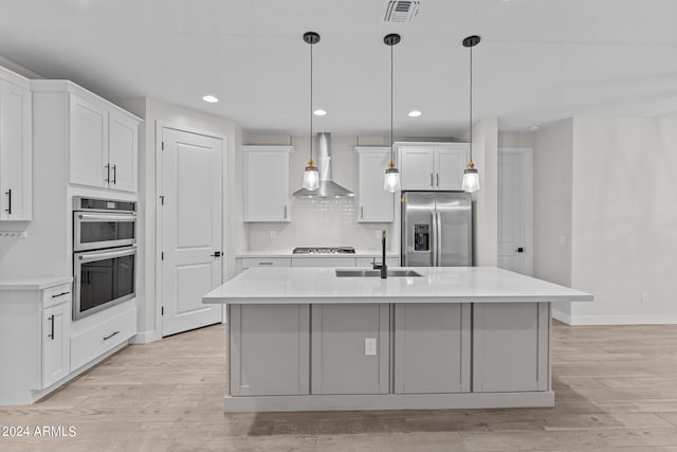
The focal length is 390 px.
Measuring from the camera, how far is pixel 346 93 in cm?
376

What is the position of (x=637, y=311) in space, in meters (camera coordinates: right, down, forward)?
(3.56, 1.02, 4.61)

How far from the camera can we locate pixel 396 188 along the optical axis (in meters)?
2.93

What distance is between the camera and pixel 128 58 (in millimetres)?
2998

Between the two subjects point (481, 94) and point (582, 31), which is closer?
point (582, 31)

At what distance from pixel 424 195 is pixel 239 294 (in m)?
3.12

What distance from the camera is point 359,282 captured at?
2.67 m

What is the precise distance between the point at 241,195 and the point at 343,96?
6.52ft

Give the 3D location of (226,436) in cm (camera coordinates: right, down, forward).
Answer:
(-64, 121, 223)

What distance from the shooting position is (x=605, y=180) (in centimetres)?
456

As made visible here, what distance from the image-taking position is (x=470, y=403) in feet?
8.35

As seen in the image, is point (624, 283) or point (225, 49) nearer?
point (225, 49)

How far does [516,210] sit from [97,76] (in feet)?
16.6

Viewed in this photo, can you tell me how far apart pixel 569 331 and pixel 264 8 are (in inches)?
173

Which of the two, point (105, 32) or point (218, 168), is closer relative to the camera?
point (105, 32)

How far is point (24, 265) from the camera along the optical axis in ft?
9.30

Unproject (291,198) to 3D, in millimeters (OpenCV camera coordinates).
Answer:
(-659, -385, 5426)

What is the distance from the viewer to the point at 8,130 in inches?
104

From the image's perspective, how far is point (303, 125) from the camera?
4945 millimetres

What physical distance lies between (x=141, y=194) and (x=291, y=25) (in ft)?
7.88

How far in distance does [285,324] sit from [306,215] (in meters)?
3.10

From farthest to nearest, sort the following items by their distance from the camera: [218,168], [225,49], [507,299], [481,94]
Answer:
[218,168] → [481,94] → [225,49] → [507,299]

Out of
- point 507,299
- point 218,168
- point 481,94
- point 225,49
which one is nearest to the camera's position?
point 507,299
